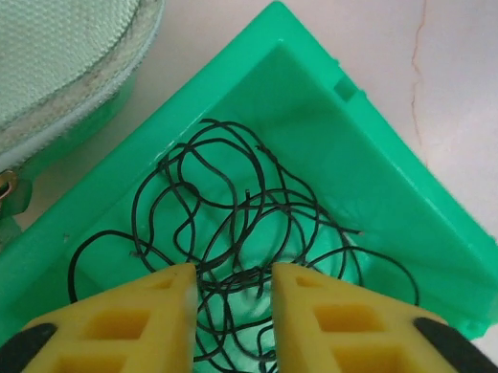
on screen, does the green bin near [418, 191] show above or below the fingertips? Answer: above
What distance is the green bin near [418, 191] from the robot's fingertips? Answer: 7.0 centimetres
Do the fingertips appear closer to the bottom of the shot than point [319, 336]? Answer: no
